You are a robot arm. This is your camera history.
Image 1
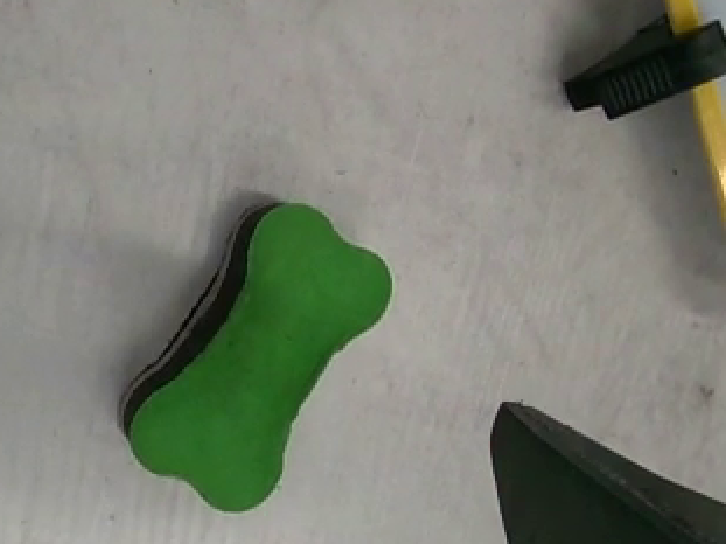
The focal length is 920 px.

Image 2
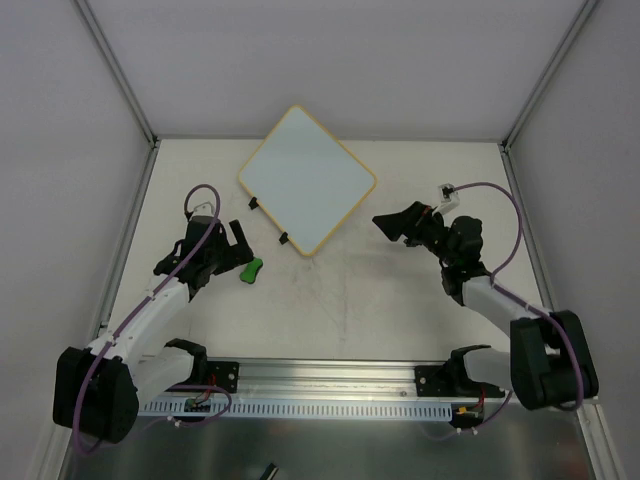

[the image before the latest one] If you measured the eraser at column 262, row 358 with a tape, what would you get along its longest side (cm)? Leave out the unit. 6.8
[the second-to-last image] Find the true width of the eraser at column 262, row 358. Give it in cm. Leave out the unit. 3.5
